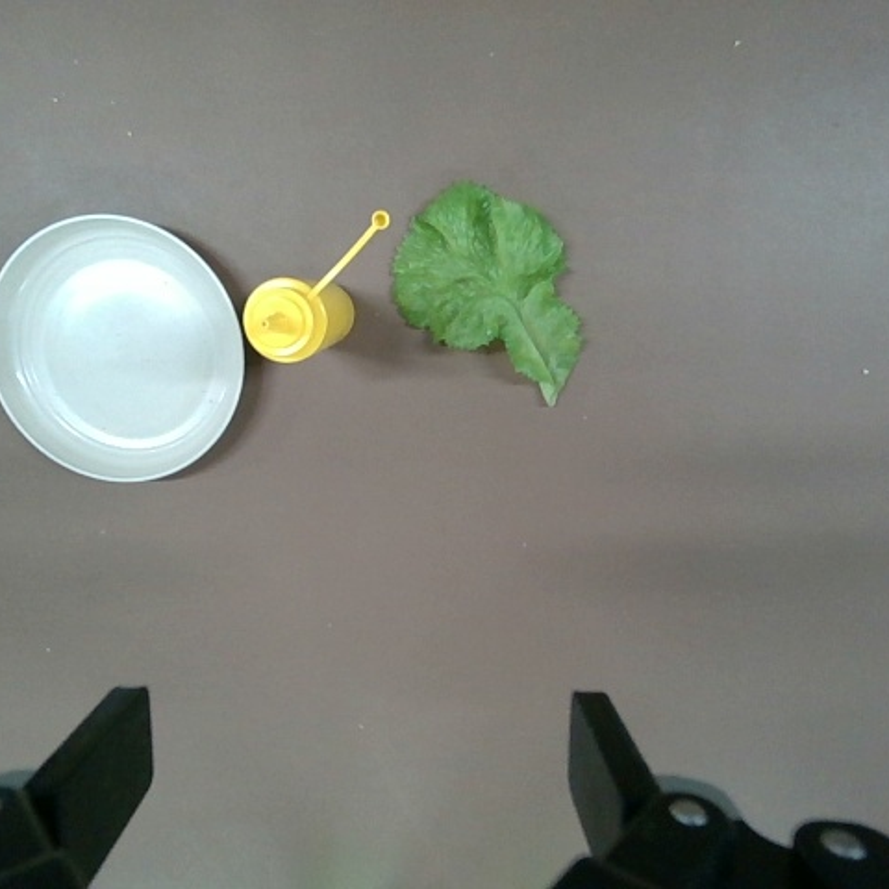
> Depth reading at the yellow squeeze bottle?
Somewhere near 39.0 cm.
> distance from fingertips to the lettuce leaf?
Approximately 40.5 cm.
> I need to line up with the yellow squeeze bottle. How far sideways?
Estimate: 5.1 cm to the left.
